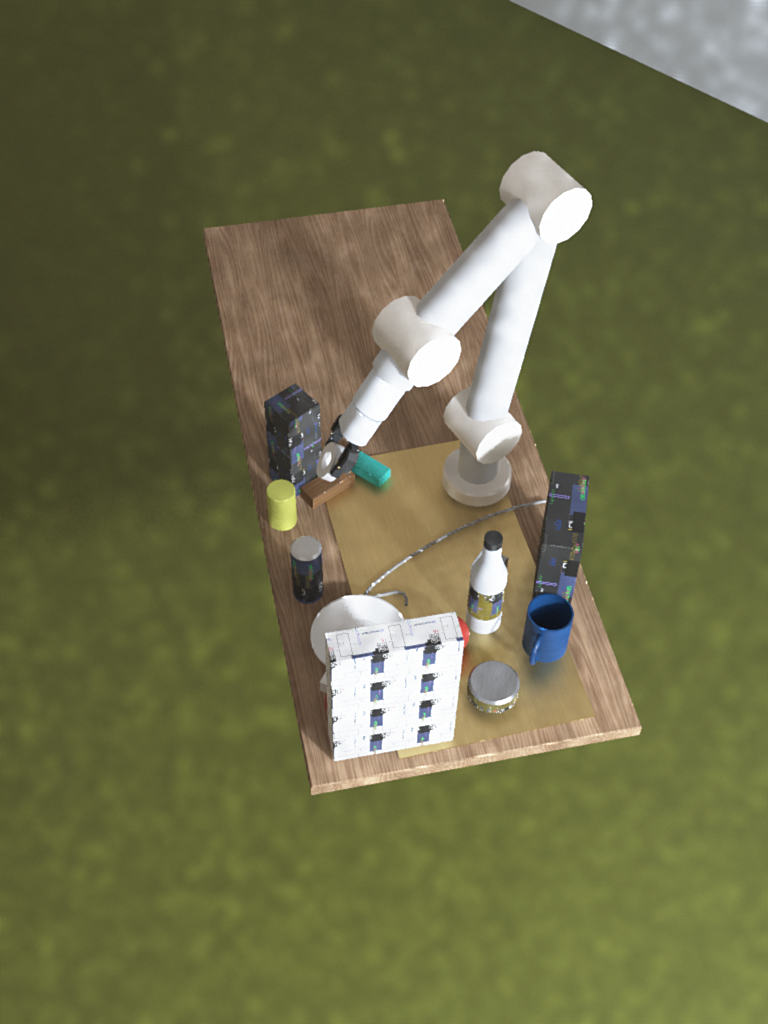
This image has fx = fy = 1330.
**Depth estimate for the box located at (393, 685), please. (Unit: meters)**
1.97

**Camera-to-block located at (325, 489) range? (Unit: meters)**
2.43

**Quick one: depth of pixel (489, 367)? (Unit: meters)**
2.23

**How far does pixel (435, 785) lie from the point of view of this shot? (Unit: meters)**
3.05

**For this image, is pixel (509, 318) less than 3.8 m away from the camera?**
yes

